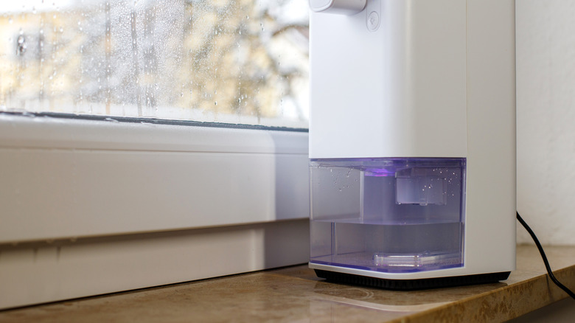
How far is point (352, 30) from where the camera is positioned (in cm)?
58

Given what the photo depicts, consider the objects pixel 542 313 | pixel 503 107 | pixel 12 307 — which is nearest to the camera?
pixel 12 307

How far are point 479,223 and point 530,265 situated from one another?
21 cm

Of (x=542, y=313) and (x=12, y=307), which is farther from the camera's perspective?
(x=542, y=313)

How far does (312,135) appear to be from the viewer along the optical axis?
617mm

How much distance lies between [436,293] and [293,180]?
24cm

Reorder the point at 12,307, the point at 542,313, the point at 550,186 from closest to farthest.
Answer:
the point at 12,307, the point at 542,313, the point at 550,186

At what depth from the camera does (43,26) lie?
51 centimetres

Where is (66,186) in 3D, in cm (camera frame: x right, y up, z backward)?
(-20, -2, -50)

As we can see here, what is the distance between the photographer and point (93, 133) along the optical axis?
0.52m

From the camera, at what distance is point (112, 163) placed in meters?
0.53

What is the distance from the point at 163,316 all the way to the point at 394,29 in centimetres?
33

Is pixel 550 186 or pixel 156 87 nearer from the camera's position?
pixel 156 87

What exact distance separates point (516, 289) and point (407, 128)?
211 millimetres

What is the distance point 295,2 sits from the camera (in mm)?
785

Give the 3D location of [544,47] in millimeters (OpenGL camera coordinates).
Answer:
(449, 199, -980)

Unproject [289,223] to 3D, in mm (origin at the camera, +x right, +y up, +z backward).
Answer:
(2, -81, -726)

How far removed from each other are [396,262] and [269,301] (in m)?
0.13

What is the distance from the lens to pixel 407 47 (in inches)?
21.1

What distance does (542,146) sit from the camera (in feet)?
3.20

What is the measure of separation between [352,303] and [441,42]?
266 millimetres

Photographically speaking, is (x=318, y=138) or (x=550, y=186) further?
(x=550, y=186)

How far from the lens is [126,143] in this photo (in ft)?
1.79
